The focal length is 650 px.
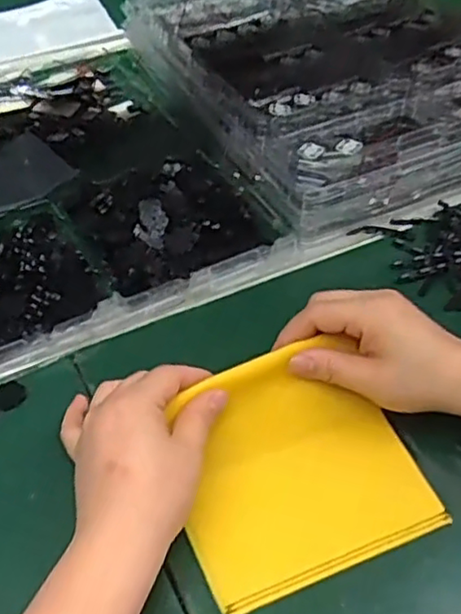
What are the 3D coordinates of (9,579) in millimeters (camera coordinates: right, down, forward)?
(-133, 164, 387)

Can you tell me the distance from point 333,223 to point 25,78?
441mm

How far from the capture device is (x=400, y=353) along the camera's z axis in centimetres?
41.0

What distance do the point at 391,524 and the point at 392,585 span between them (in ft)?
0.142

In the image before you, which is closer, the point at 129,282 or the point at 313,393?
the point at 313,393

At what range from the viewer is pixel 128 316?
1.705 feet

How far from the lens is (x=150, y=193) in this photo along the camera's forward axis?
1.883 ft

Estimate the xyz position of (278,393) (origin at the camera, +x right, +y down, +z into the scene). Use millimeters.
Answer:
(32, 58, 435)

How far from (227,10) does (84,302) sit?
473 mm

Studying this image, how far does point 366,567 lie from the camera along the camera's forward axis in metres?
0.387

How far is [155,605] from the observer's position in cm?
36.6

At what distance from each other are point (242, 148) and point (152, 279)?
0.177 m

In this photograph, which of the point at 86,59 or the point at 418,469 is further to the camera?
the point at 86,59

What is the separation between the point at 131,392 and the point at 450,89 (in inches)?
18.34

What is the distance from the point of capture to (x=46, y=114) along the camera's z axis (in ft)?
2.262

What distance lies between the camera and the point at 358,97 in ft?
2.092

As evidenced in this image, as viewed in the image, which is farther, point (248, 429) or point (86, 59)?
point (86, 59)

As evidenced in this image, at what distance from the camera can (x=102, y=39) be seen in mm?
872

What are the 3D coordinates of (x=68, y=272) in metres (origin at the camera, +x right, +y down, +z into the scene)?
(-0.133, -0.028, 0.532)

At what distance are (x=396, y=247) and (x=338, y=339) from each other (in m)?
0.179

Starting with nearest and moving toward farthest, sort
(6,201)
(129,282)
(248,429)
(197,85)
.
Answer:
(248,429), (129,282), (6,201), (197,85)

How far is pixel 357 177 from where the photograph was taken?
55.3 centimetres

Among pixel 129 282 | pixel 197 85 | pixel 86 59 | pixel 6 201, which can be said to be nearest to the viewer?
pixel 129 282
